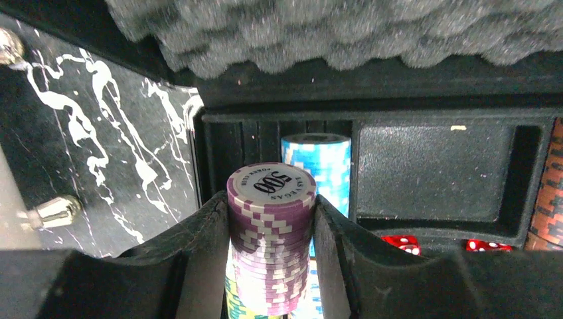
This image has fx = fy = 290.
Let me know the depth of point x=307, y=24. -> 11.1 centimeters.
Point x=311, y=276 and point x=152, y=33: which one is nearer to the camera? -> Point x=152, y=33.
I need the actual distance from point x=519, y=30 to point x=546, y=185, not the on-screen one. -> 9.5 centimeters.
